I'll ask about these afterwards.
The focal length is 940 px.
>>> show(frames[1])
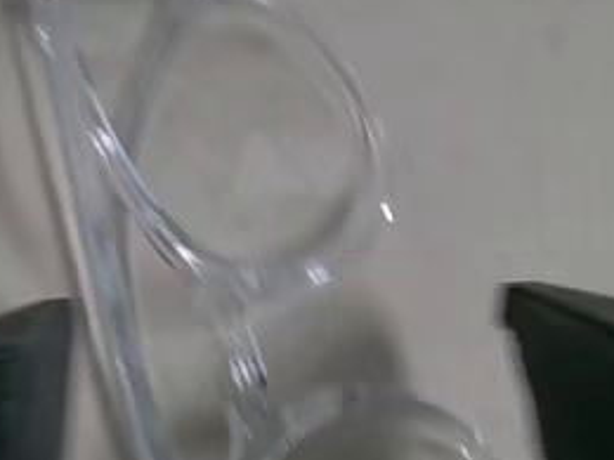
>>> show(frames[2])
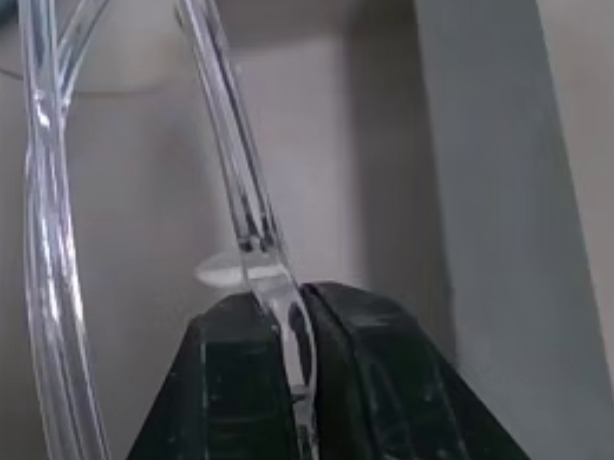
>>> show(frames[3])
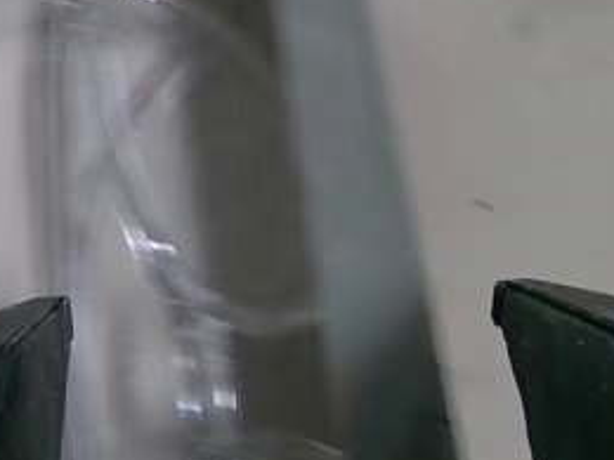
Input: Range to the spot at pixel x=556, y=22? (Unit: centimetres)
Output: The camera is 15.6 cm from the spot at pixel x=556, y=22.
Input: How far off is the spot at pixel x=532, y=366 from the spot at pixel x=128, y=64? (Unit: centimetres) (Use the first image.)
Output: Around 6.5 cm, point to point.
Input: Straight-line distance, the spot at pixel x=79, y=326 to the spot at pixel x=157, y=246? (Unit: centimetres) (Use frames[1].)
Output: roughly 1.4 cm
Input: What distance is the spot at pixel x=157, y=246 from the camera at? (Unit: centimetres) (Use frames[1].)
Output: That's 12.0 cm.
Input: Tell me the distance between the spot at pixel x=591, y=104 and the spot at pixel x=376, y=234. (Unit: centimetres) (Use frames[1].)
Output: About 3.8 cm, straight-line.
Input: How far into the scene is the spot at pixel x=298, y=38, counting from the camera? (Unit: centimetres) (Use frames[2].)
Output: The depth is 16.1 cm.
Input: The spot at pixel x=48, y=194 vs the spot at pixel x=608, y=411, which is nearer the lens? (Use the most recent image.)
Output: The spot at pixel x=608, y=411.
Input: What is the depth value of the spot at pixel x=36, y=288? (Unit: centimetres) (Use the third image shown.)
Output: Maybe 13.4 cm.
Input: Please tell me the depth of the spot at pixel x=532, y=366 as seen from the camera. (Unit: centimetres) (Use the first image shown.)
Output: It's roughly 11.3 cm from the lens.
